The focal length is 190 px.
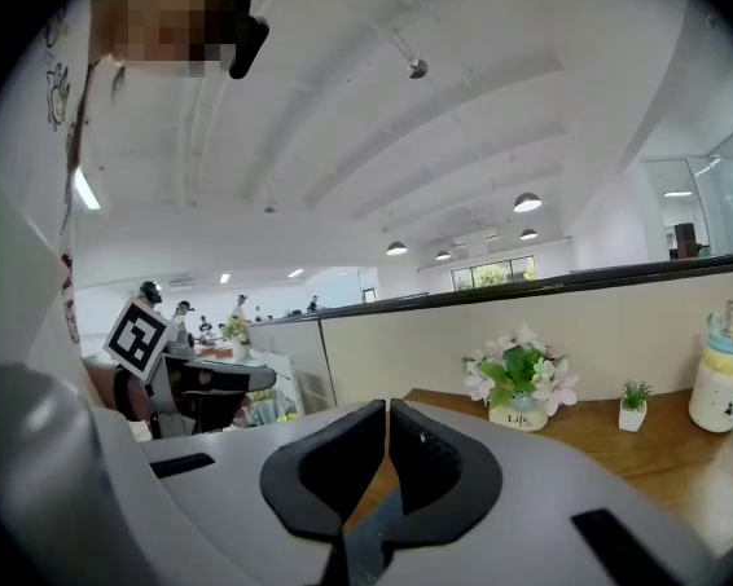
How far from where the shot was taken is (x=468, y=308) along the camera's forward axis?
446 millimetres

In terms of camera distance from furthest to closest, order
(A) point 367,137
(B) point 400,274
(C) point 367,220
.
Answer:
(B) point 400,274 > (C) point 367,220 > (A) point 367,137

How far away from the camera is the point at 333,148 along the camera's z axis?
282.1cm

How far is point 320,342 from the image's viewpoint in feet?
3.165

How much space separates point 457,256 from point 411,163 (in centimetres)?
331.7

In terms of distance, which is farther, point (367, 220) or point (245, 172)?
point (367, 220)

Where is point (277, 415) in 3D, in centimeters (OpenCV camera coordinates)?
(-47.6, 63.0, 87.9)

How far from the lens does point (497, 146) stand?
2.625m

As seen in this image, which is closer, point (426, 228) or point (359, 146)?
point (359, 146)

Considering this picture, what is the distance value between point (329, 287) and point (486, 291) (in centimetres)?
515.8

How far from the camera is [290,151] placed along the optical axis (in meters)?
2.687

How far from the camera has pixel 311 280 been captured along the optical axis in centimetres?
527.7

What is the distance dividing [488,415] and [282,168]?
399.5 cm

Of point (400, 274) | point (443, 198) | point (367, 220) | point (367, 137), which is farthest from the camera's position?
point (400, 274)

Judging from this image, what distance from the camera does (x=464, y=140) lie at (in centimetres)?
266.4

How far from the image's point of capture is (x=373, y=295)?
18.278 feet

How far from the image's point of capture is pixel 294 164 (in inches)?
118.18

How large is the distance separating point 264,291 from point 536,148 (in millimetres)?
6605

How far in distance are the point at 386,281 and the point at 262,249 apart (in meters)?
3.287

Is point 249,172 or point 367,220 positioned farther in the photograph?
point 367,220

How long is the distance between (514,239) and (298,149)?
5444 mm

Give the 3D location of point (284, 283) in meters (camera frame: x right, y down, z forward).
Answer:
(-2.139, -0.247, 4.964)

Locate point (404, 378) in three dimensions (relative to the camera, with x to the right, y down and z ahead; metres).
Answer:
(0.123, 0.282, 0.601)
